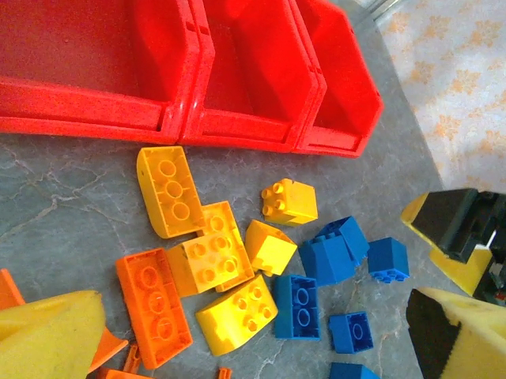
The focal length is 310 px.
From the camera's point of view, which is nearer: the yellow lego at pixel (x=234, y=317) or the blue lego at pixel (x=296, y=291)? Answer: the yellow lego
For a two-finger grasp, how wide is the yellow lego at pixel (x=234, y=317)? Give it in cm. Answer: 3.4 cm
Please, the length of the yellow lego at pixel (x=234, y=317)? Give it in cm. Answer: 5.7 cm
